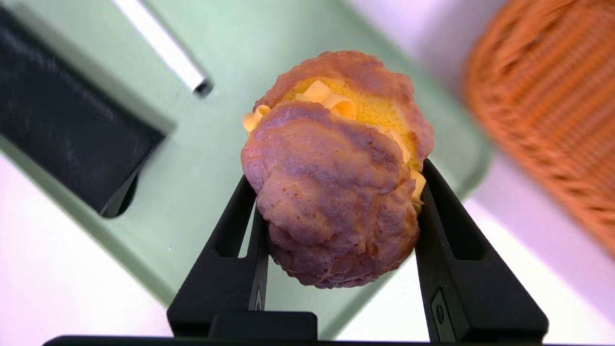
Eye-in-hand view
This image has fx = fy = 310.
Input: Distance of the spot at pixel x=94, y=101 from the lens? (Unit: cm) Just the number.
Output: 21.4
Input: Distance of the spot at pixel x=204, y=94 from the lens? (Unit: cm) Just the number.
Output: 24.5
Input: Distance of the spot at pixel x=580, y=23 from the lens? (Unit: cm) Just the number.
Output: 23.3
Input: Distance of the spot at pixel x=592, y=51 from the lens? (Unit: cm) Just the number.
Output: 23.3
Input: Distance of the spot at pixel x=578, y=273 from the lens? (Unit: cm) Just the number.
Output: 24.5
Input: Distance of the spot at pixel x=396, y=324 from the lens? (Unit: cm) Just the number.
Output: 24.5
